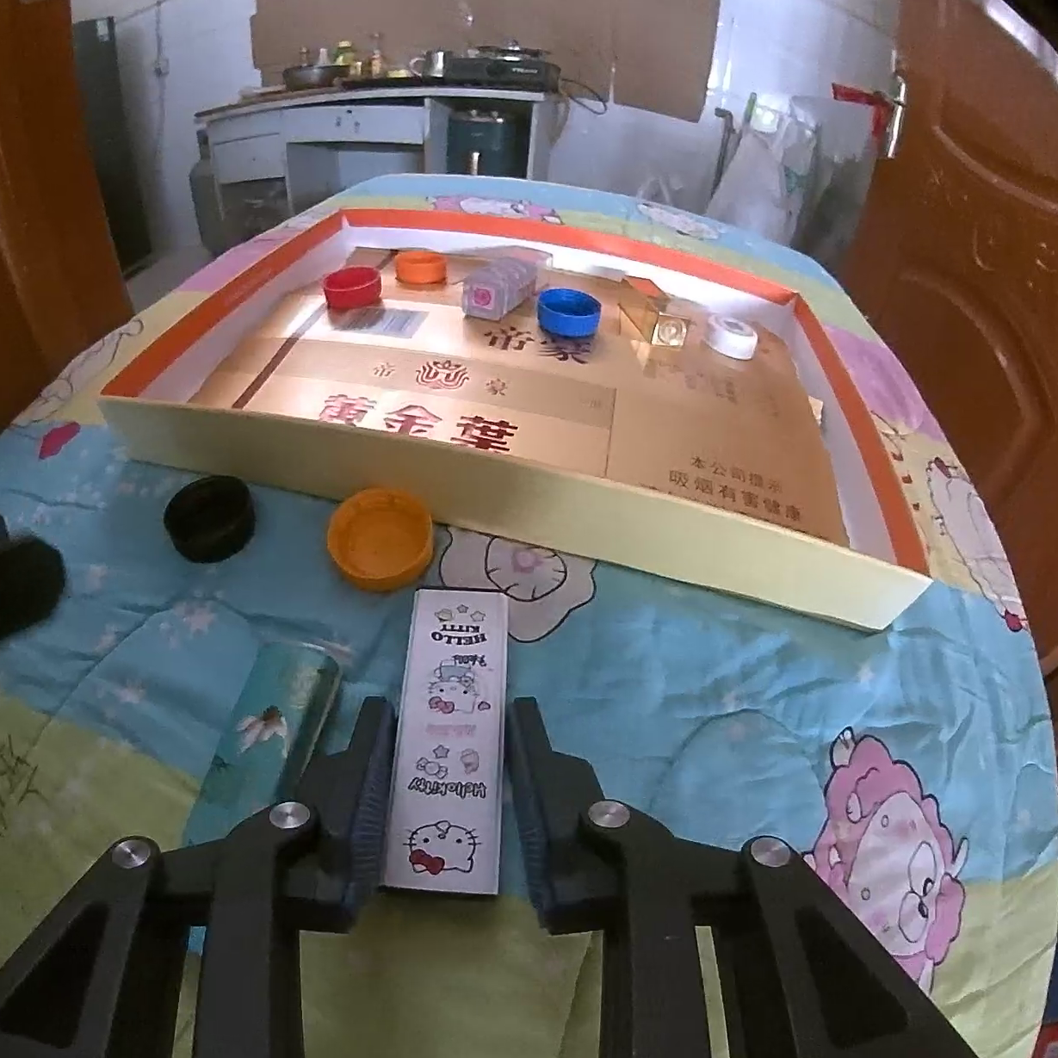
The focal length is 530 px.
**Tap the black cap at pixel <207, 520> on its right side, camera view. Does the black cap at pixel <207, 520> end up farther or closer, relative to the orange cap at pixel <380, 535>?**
Farther

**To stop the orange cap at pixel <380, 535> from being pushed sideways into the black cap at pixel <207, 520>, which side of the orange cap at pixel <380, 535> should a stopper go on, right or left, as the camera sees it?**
Left

